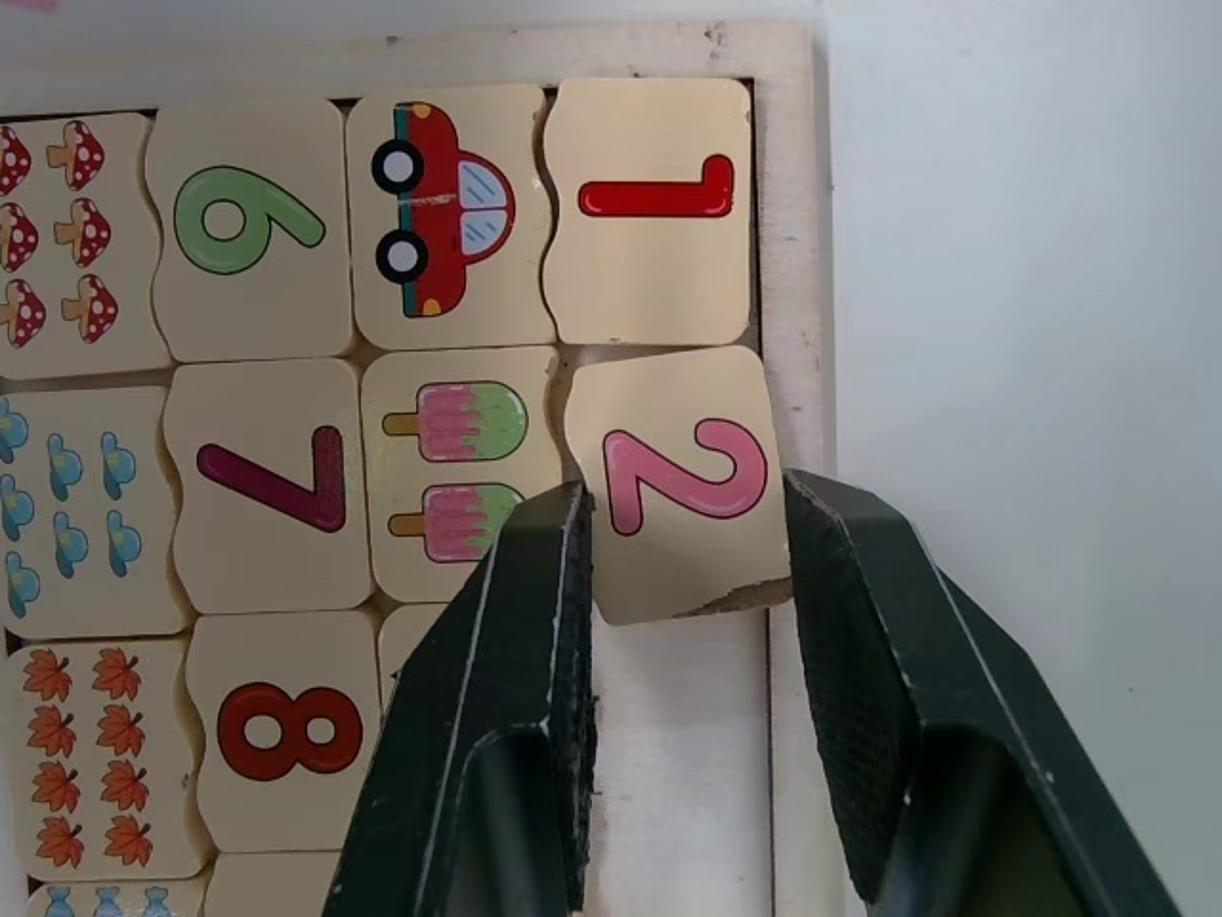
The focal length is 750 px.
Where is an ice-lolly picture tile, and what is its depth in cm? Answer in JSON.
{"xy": [451, 205], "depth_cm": 10.1}
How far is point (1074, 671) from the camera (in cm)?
10.7
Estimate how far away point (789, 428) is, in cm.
10.4
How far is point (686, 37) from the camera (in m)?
0.102
